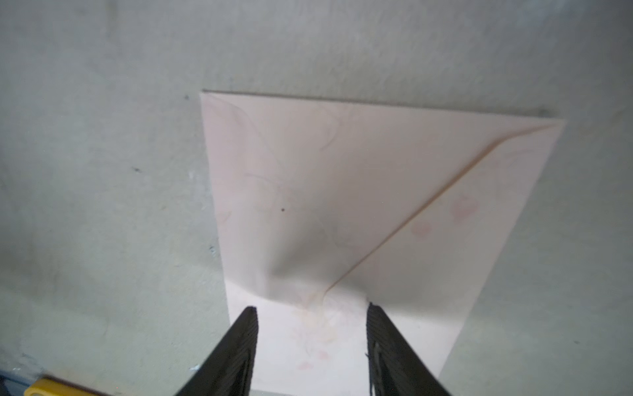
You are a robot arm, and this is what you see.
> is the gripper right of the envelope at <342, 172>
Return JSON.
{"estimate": false}
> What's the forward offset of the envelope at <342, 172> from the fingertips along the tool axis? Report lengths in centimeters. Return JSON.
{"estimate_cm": 1.4}
